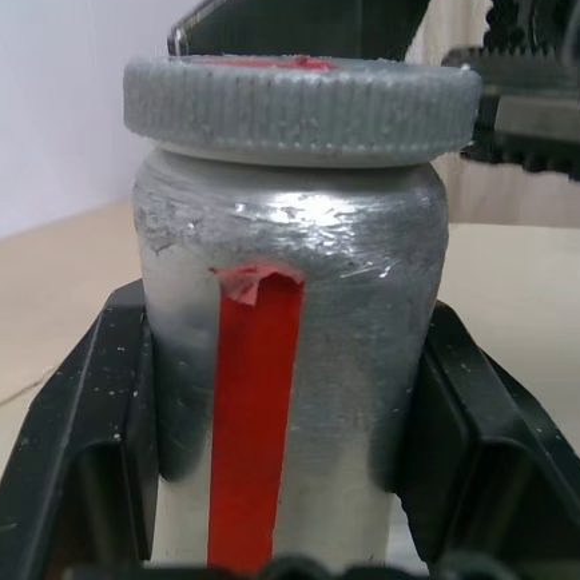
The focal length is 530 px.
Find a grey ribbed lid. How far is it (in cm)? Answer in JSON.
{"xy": [274, 111], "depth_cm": 5.5}
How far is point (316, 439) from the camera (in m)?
0.067
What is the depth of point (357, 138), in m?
0.055
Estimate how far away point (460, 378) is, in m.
0.065
